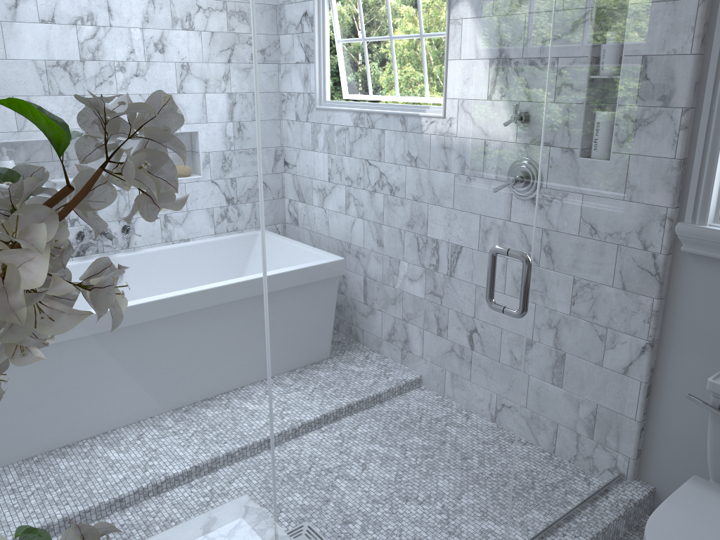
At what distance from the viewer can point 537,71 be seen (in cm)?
445

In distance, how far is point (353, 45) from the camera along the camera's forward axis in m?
5.15

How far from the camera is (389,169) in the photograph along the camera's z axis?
181 inches

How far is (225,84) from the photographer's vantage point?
5187mm

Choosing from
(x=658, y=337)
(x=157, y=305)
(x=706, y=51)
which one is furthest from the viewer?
(x=157, y=305)

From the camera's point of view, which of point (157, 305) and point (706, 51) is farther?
point (157, 305)

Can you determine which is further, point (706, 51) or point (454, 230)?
point (454, 230)

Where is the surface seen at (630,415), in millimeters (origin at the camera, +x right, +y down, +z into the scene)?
(1839, 988, 4241)

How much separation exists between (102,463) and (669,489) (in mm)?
2868

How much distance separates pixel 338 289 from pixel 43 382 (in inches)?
79.3

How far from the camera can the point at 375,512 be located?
3029mm

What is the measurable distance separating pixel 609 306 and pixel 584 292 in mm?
214

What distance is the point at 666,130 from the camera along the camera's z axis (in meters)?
4.46

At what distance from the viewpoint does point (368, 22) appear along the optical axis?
5089 millimetres

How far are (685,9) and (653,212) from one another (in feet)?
5.21

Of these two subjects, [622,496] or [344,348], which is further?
[344,348]

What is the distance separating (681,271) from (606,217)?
2168 millimetres

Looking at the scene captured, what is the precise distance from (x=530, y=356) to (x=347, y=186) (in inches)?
73.4

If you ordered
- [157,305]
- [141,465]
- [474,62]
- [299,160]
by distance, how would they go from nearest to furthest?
1. [141,465]
2. [157,305]
3. [474,62]
4. [299,160]

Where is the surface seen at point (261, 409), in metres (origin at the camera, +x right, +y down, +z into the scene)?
(-0.58, 0.83, 3.70)

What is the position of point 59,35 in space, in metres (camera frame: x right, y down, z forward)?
(-2.33, -1.82, 4.84)

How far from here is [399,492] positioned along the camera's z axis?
316cm

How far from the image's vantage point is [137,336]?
3906 millimetres
